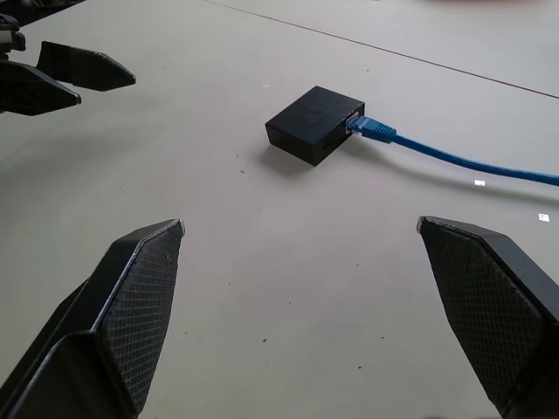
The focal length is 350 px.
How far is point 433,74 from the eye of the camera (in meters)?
0.27

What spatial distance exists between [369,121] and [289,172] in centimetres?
6.4

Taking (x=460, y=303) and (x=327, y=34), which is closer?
(x=460, y=303)

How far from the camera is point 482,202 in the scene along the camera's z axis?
0.597 feet

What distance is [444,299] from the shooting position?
0.287 feet

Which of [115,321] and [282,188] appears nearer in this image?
[115,321]

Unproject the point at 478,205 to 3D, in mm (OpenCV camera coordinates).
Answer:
(107, -2, 181)

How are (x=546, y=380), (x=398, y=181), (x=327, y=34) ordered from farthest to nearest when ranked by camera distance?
(x=327, y=34), (x=398, y=181), (x=546, y=380)

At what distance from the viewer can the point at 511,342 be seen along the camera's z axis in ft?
0.21

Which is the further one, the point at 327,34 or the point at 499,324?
the point at 327,34

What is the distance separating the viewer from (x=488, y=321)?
0.229 ft

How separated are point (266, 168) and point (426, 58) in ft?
0.57

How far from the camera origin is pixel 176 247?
0.316 feet

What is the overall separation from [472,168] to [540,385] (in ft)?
0.54

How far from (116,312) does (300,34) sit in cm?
36.3

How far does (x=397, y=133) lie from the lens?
0.765 feet

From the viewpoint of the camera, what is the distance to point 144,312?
2.78 inches

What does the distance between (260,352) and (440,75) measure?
0.24 meters

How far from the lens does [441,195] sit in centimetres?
19.1

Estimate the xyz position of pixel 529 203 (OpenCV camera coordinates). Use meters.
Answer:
(0.132, -0.003, 0.177)

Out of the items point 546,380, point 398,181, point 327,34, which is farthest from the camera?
point 327,34

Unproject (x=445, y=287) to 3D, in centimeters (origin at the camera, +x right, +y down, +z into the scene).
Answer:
(4.3, 2.0, 8.6)
